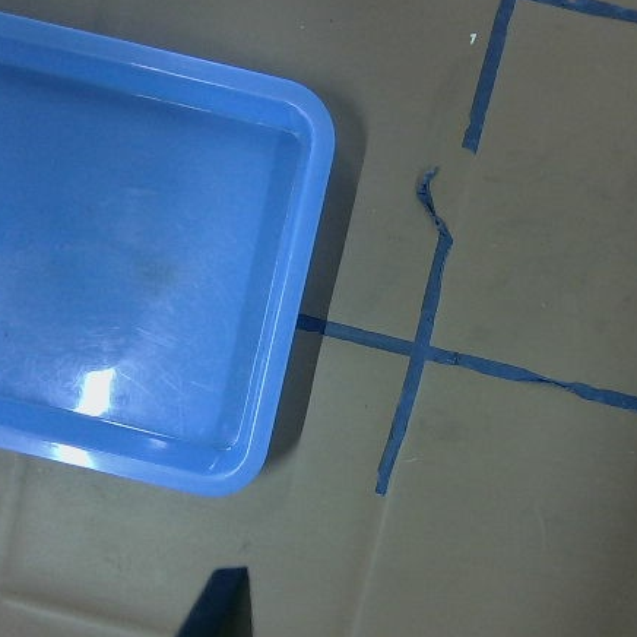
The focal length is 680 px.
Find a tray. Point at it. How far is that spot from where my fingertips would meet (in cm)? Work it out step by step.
Where the fingertips would meet: pixel (454, 584), depth ≈ 16.0 cm
Tray: pixel (129, 189), depth ≈ 44.5 cm
Ahead = object depth − fingertip depth = 44.5 − 16.0 = 28.5 cm
Right of the fingertips ≈ -19.5 cm
Down from the fingertips ≈ -15.3 cm
Total distance = √(ahead² + right² + down²) = √(28.5² + (-19.5)² + (-15.3)²) = 37.8 cm
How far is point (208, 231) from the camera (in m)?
0.446
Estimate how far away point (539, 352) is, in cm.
44.7
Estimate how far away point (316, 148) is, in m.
0.406
